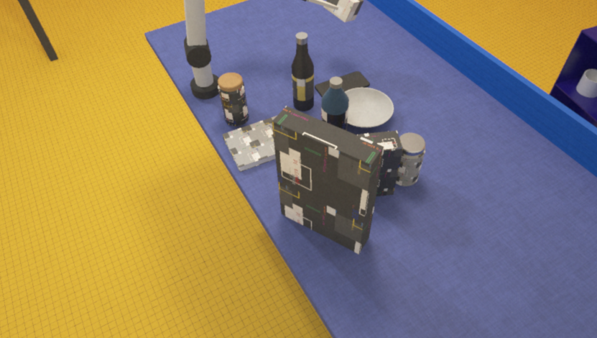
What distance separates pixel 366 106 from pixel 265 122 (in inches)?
11.55

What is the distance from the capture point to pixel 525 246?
1017mm

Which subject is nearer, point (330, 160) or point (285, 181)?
point (330, 160)

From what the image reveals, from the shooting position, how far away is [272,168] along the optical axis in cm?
118.4

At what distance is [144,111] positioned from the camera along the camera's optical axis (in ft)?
8.93

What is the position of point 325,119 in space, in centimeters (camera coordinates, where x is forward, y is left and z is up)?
(116.2, -6.7, 12.4)

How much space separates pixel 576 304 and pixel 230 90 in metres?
0.91

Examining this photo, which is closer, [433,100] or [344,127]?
[344,127]

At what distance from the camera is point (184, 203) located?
7.479 feet

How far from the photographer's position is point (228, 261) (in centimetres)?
206.4

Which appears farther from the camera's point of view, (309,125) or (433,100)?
(433,100)

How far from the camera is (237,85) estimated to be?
1.18m

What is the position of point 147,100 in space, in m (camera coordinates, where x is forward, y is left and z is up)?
(2.782, 0.911, 0.415)

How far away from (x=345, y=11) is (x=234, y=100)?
39.3cm

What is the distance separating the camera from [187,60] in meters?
1.25

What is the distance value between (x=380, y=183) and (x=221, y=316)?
1128 millimetres

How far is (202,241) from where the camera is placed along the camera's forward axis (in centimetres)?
213.6
